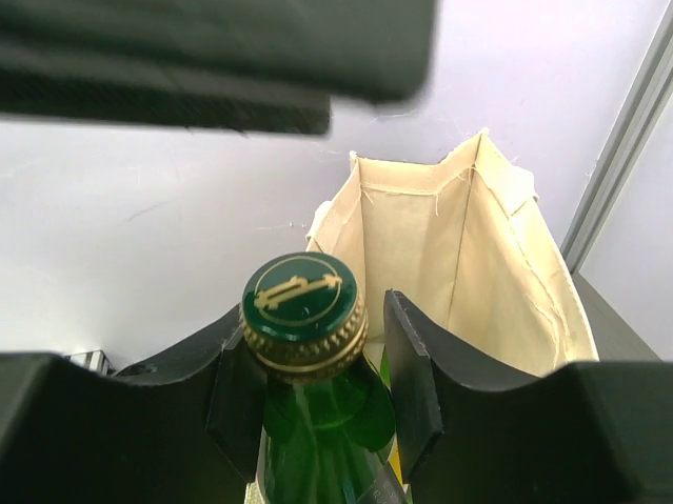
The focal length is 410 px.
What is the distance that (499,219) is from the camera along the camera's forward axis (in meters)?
0.349

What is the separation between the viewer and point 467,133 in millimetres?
478

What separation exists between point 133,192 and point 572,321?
0.421 meters

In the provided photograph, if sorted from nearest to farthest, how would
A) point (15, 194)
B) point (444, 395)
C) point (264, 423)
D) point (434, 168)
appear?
1. point (444, 395)
2. point (264, 423)
3. point (434, 168)
4. point (15, 194)

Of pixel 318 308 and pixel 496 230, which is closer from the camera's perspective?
pixel 318 308

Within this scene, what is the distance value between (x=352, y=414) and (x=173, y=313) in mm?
504

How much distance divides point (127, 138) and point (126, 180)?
0.048 metres

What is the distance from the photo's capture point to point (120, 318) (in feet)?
1.806

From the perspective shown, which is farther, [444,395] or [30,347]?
[30,347]

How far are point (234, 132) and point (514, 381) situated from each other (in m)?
0.402

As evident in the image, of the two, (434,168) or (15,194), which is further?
(15,194)

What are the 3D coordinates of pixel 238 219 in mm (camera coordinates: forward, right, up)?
(488, -116, 39)

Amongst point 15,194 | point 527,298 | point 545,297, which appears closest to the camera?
point 545,297

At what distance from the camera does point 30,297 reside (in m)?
0.498

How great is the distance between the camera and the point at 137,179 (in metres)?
0.429

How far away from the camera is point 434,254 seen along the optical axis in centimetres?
44.2

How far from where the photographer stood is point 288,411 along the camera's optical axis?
0.113 metres

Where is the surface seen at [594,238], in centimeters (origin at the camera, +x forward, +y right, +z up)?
(60.8, 38.4, 2.0)

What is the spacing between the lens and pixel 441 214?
1.289ft

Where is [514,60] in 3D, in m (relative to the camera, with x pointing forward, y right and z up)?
(0.432, 0.189, 0.203)

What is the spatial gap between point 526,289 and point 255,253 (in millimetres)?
328

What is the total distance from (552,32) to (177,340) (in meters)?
0.604

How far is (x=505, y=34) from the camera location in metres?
0.412
